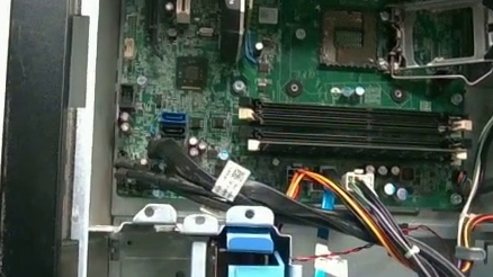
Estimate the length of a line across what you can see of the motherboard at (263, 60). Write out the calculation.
Physical span ≈ 24.1 cm
Endpoints: (119, 53), (466, 71)
Span in the image = √((466 - 119)² + (71 - 53)²) = 347 px
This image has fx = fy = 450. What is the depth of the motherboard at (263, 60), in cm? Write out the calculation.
Distance = focal length · physical span / span in the image = 450 · 24.1 / 347 = 31.3 cm
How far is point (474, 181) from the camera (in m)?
0.31
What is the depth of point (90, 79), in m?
0.15
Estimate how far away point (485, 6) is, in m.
0.31
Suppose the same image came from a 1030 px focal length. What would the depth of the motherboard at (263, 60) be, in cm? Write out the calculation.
Distance = focal length · physical span / span in the image = 1030 · 24.1 / 347 = 71.5 cm
